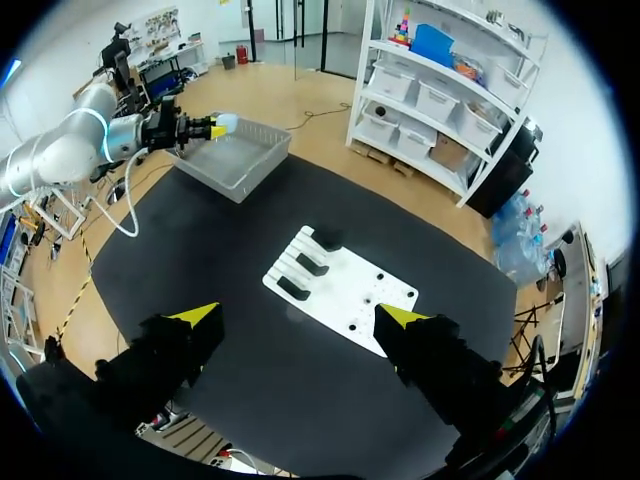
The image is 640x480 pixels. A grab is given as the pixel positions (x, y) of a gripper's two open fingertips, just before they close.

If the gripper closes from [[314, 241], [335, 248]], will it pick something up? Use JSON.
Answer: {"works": false, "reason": "too_narrow"}

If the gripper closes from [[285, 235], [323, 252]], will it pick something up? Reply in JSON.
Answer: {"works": false, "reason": "finger_hits_object"}

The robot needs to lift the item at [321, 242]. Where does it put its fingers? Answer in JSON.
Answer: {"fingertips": [[307, 235], [342, 255]]}

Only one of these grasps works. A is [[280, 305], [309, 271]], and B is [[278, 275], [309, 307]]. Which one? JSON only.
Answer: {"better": "B", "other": "blocked"}

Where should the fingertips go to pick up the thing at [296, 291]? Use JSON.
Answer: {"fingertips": [[286, 299], [299, 282]]}

